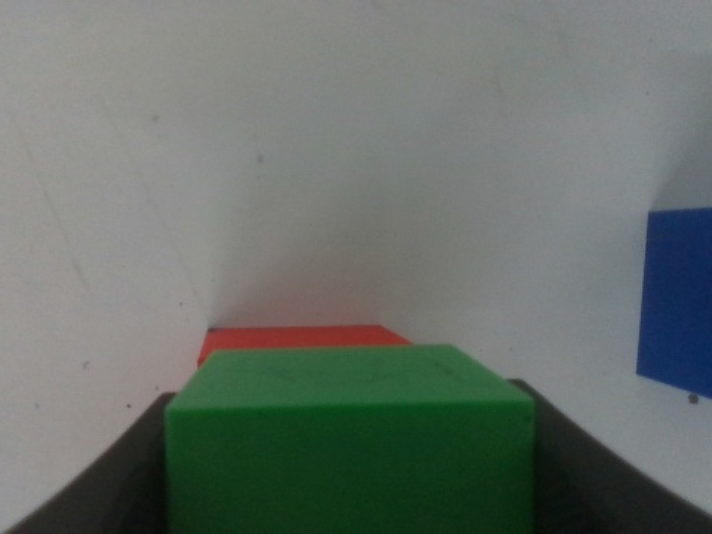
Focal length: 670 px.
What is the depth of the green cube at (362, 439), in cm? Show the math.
True size ~ 5.1 cm
Endpoints: (165, 439), (534, 439)
Size in the image = 534 - 165 = 369 px
Distance = focal length * true size / size in the image = 670 * 5.1 / 369 = 9.3 cm
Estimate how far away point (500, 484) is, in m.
0.092
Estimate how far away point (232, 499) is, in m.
0.089
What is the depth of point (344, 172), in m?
0.187
